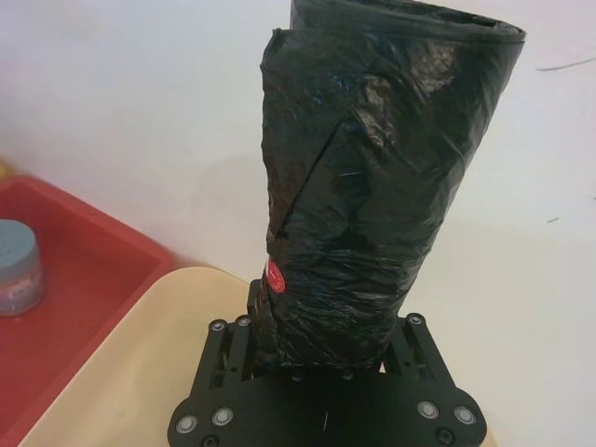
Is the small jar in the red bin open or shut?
Shut, with its lid on

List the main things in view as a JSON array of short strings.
["black plastic roll", "black gripper", "red bin", "cream-coloured bin", "small jar with a grey-blue lid", "white surface"]

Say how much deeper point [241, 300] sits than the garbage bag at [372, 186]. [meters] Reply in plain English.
Relative to the camera, point [241, 300] is deeper than the garbage bag at [372, 186] by 0.275 m.

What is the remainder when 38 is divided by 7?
The remainder is 3, because 7 times 5 is 35.

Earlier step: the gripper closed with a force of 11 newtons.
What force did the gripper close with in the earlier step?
11 newtons

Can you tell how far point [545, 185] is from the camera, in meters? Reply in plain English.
In camera coordinates, point [545, 185] has a depth of 0.202 m.

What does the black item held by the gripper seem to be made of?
It seems to be made of thin, shiny, wrinkled plastic.

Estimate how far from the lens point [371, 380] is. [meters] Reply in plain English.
From the lens, point [371, 380] is about 0.109 m away.

